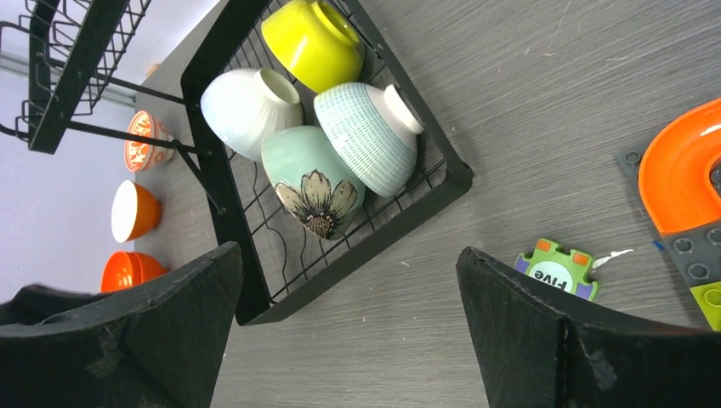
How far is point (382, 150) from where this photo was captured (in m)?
0.280

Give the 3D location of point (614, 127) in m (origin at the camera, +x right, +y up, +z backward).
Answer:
(0.186, 0.059, -0.262)

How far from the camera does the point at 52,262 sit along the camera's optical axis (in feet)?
2.380

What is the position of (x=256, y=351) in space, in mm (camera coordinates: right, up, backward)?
(-133, -190, -488)

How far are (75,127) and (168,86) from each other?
438mm

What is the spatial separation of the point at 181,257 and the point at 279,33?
0.456 meters

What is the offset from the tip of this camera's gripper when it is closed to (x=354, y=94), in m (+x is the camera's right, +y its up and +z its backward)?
(0.002, 0.107, -0.137)

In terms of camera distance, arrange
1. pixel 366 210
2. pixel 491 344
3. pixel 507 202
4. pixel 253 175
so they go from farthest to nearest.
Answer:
pixel 253 175
pixel 366 210
pixel 507 202
pixel 491 344

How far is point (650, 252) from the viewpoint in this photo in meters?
0.243

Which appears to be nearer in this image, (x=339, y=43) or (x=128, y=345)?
(x=128, y=345)

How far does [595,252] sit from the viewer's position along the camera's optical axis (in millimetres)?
262

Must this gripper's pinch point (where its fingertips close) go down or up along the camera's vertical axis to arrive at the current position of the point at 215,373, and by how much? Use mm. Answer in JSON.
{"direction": "down", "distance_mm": 37}

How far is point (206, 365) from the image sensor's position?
11.4cm

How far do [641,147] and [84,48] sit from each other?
1.337 feet

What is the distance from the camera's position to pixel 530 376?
0.289 ft

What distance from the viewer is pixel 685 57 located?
242 millimetres

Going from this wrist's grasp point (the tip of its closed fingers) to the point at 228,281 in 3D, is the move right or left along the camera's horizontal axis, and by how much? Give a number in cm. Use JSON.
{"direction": "left", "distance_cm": 4.3}

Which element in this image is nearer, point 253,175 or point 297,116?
point 297,116

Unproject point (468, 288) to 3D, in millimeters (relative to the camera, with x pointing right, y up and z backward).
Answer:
(41, -29, -135)

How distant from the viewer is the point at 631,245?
25.0cm

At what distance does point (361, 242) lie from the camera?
307mm

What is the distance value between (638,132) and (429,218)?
0.163m

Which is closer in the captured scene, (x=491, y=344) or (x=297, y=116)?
(x=491, y=344)

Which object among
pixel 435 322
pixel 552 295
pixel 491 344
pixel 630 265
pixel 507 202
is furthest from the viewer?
pixel 435 322

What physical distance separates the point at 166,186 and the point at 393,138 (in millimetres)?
574

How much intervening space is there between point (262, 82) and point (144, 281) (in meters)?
0.424

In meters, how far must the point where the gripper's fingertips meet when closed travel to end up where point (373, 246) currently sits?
0.181
